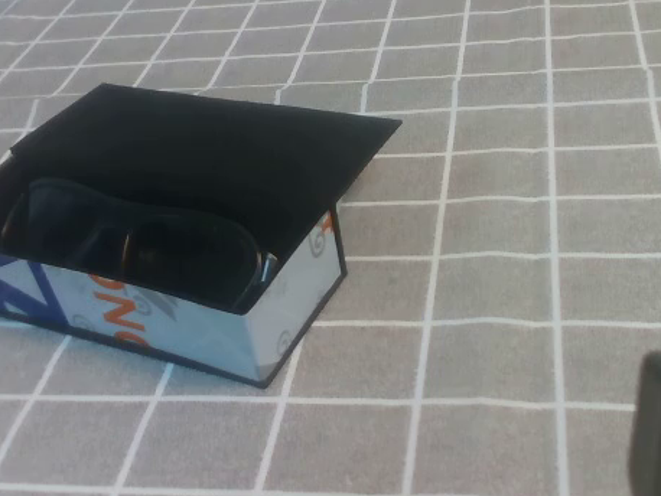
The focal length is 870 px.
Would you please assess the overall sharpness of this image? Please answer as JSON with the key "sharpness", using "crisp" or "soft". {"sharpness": "soft"}
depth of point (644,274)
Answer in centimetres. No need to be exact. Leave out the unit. 36
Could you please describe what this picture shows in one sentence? A pair of dark sunglasses sits in a box with a raised black lid and patterned pale sides, resting on a grey-brown fabric with a white grid pattern.
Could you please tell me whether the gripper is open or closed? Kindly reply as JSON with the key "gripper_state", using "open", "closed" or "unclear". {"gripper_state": "unclear"}
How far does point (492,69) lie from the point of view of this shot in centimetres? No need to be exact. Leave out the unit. 51
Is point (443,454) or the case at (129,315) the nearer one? point (443,454)
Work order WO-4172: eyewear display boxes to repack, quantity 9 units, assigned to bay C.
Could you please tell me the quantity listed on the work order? 9 units
